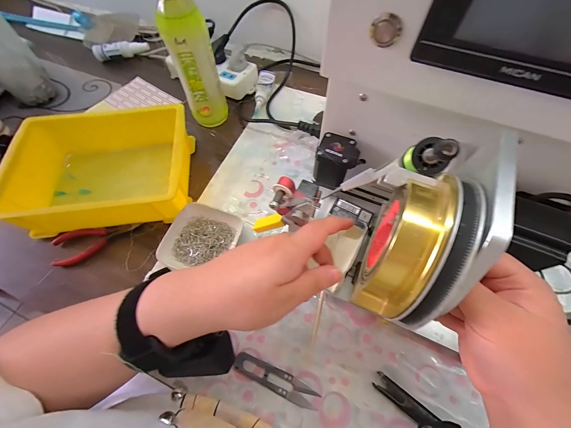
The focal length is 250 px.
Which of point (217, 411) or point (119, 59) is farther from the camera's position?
point (119, 59)

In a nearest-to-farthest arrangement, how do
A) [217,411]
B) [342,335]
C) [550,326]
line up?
[550,326]
[217,411]
[342,335]

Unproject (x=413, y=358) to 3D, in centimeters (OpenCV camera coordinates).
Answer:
(15.1, 17.1, 29.1)

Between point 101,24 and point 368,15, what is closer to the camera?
point 368,15

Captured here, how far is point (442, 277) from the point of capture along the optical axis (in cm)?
14.2

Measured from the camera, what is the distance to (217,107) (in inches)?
17.07

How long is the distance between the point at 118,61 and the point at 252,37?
1.101 ft

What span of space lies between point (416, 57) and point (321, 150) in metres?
0.14

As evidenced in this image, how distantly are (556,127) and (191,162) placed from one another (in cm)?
44.3

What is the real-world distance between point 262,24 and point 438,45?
46.6 cm

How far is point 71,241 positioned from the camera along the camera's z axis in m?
0.37

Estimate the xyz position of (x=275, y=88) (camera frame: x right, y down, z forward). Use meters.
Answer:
(-0.020, -0.259, 0.507)

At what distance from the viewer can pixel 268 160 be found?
42.9 centimetres

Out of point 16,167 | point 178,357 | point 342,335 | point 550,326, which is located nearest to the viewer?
point 550,326

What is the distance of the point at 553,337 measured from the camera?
14.8 centimetres

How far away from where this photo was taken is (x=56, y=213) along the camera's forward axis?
31.4 centimetres

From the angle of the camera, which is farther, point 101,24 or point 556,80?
point 101,24

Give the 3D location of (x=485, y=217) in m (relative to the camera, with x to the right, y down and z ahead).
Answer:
(0.116, 0.002, 0.143)

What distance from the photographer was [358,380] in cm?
28.4

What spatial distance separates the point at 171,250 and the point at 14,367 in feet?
0.57

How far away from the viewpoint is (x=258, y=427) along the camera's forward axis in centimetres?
25.3

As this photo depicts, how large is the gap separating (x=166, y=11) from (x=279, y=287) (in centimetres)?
36.5

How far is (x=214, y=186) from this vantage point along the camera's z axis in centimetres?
40.9
